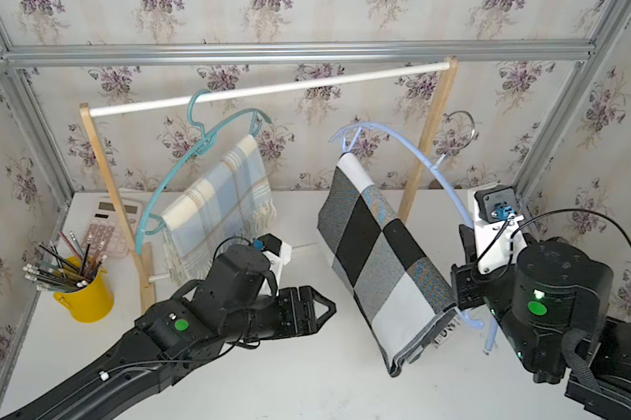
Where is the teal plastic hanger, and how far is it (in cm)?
(156, 227), 80.4 cm
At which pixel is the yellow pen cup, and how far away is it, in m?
(93, 303), 0.923 m
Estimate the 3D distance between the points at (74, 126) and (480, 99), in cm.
95.2
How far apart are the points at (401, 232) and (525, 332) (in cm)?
27.3
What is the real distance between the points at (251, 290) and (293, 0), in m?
0.63
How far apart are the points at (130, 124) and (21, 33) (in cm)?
28.0
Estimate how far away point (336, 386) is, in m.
0.94
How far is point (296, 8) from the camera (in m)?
0.94
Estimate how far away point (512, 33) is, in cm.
96.6
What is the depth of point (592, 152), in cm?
102.0
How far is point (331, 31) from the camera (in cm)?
96.6
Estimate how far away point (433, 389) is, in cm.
90.4
